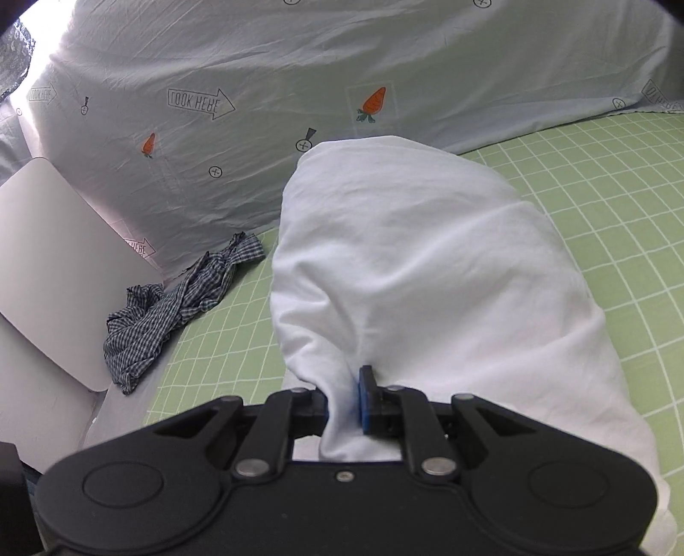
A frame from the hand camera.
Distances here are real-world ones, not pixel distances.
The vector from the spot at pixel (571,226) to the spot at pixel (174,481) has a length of 355mm.
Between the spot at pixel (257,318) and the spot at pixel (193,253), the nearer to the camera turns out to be the spot at pixel (257,318).
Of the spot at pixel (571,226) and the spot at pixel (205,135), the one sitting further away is the spot at pixel (205,135).
